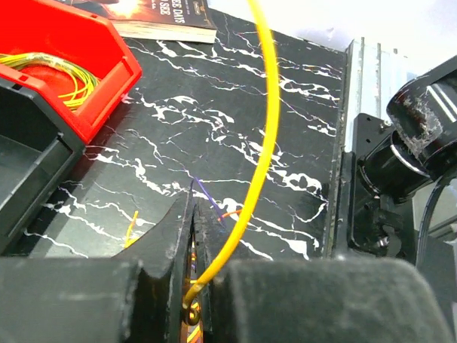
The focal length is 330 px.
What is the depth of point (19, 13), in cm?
35.9
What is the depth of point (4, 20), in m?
0.365
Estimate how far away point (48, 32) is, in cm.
36.7
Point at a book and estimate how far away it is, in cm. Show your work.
Position in the image: (154, 9)
Edges: (69, 3), (208, 13)
Apparent span = sqrt((208 - 69)^2 + (13 - 3)^2) = 139 px
True span ≈ 20.0 cm
Distance = focal length * true span / apparent span = 330 * 20.0 / 139 = 47.5 cm
